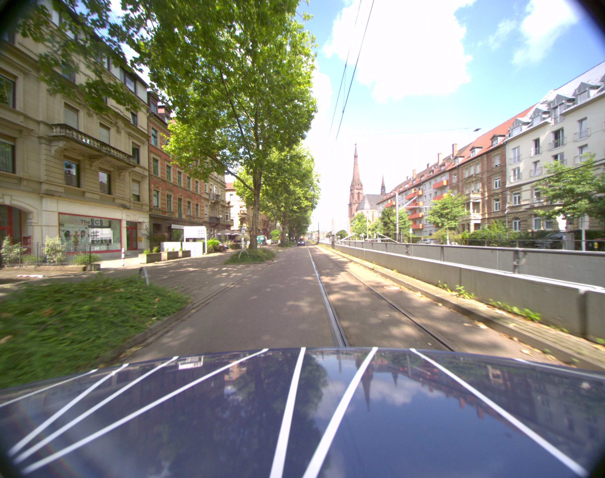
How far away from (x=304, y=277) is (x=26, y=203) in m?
16.9

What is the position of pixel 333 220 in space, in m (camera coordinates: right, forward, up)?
(3.73, 26.50, 2.59)

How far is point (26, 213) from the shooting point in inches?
493

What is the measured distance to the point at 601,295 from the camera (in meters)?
8.19

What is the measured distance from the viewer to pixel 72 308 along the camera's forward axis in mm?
3344

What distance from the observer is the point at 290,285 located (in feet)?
24.9

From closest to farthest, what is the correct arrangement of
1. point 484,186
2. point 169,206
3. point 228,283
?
point 228,283 < point 169,206 < point 484,186

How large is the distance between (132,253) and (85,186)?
6.36 meters

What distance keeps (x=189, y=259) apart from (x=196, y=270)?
23.6ft

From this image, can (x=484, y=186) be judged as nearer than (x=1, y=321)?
No

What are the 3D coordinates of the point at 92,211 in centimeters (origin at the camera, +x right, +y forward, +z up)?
(-1584, 1590, 226)

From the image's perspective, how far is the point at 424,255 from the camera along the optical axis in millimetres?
20394

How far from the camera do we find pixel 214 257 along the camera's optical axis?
1899 cm

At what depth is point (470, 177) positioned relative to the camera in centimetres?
3842

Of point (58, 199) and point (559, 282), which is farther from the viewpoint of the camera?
point (58, 199)

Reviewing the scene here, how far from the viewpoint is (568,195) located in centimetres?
1602

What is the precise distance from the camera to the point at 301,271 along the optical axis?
10857mm

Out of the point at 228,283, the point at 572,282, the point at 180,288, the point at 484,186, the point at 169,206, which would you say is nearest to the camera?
the point at 180,288

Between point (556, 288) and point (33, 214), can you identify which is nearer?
point (556, 288)

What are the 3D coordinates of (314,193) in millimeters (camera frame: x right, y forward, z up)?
(2095, 42646, 9542)

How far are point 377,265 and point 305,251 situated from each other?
16660 millimetres

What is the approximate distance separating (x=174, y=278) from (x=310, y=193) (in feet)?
113

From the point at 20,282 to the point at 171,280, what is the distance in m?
5.43
